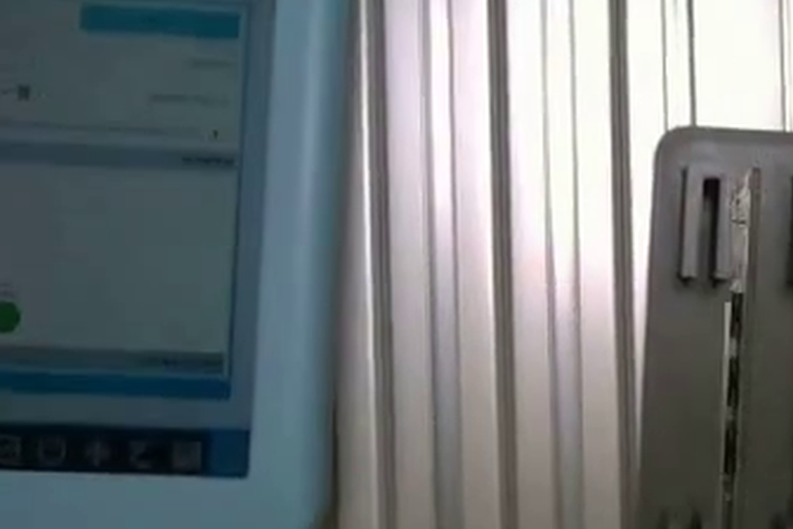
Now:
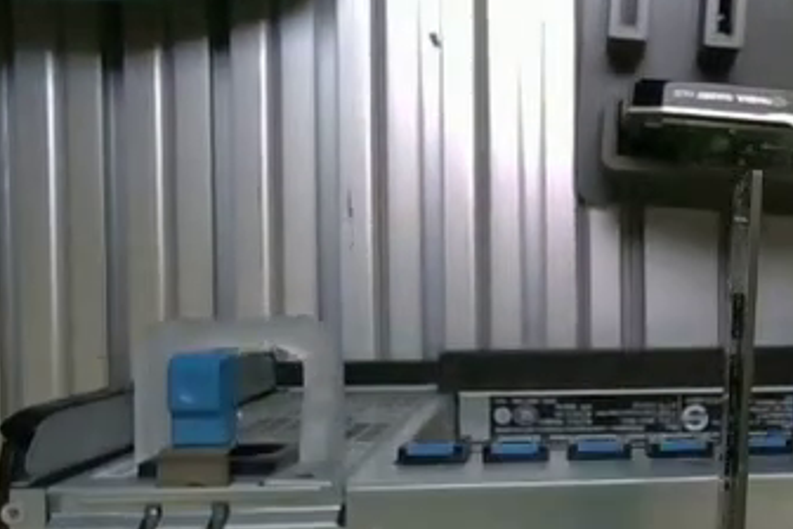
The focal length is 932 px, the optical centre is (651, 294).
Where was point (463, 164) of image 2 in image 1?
out of view
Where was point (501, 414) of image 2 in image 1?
out of view
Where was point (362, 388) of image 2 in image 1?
out of view
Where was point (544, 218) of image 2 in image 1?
out of view
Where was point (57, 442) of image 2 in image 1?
out of view
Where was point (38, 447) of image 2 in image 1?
out of view
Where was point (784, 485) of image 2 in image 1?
out of view
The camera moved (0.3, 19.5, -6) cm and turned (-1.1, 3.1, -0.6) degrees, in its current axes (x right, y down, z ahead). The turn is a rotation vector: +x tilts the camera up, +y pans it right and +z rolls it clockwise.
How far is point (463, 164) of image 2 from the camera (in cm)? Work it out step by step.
Same point in image 1: out of view, so can't triangulate
Depth by eye: about 36.9 cm
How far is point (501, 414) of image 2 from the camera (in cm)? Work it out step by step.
Same point in image 1: out of view, so can't triangulate
Depth by eye: about 35.6 cm
